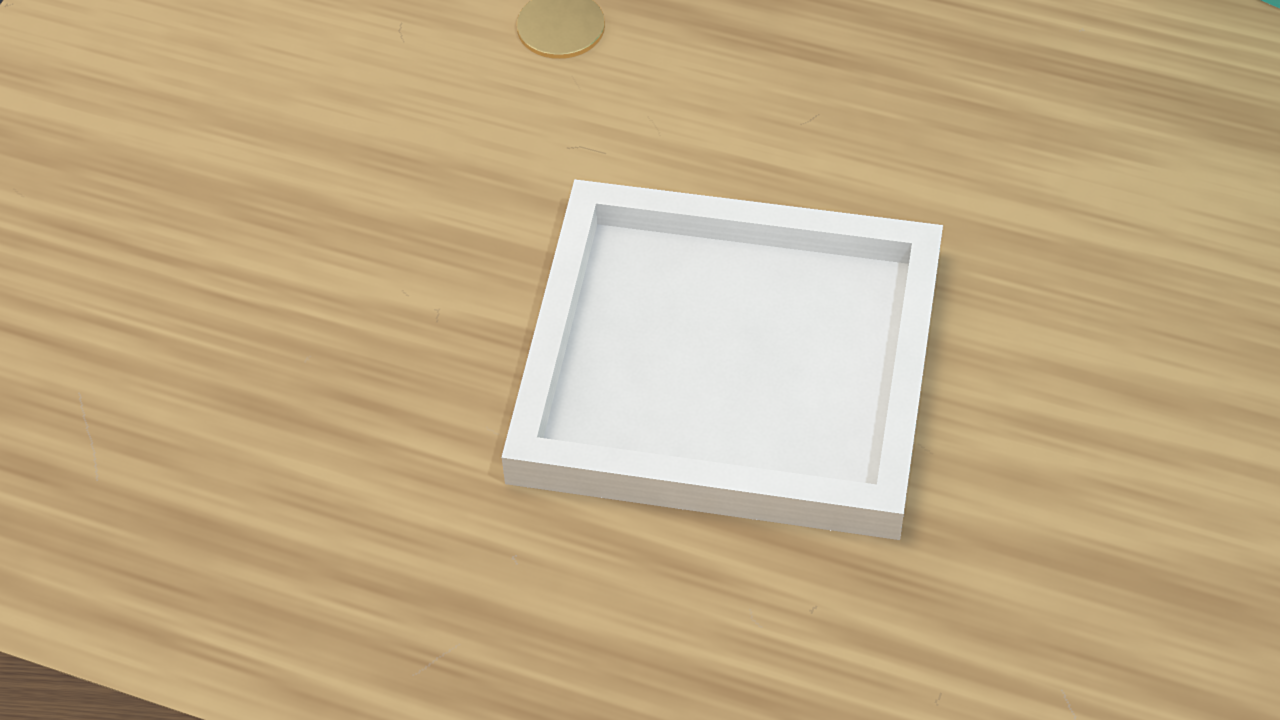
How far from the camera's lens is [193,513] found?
527 mm

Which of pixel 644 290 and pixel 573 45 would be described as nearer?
pixel 644 290

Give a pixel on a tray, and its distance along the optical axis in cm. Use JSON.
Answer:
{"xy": [728, 359], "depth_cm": 54.5}

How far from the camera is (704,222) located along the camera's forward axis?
563 millimetres

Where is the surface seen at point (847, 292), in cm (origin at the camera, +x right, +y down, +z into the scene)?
(5.0, -1.6, 55.6)

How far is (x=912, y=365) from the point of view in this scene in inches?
20.98

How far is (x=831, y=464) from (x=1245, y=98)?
0.161 meters

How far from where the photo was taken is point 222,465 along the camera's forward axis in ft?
1.754

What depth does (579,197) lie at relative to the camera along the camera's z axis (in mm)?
566

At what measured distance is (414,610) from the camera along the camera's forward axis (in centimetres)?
51.0

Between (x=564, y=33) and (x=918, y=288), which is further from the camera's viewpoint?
(x=564, y=33)

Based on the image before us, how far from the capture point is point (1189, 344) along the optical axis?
0.548m

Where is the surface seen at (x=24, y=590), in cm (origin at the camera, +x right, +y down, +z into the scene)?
(-13.9, 5.2, 51.6)

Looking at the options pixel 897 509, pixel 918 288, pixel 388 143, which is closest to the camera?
pixel 897 509

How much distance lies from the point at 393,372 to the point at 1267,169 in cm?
22.6

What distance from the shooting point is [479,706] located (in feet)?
1.627

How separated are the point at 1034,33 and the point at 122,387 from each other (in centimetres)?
25.5

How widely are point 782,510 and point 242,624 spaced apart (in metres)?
0.123
